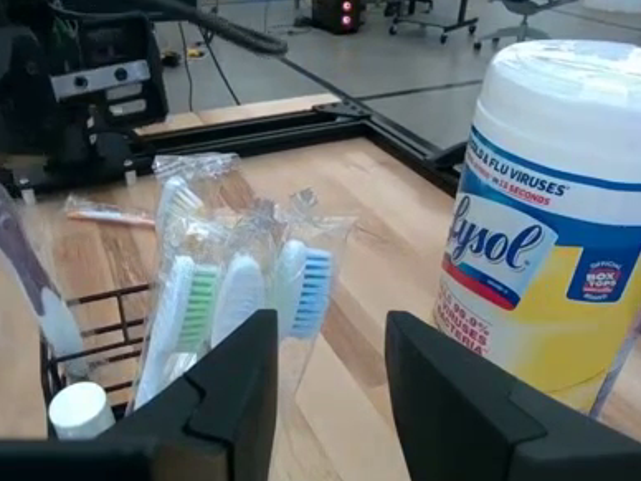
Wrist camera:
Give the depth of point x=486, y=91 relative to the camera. Estimated at 26cm.
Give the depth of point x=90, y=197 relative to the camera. Estimated at 56cm.
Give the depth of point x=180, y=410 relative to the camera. Estimated at 6cm.
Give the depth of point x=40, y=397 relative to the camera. Estimated at 34cm.
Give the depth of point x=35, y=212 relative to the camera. Estimated at 53cm.
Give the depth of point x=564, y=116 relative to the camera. Estimated at 22cm.
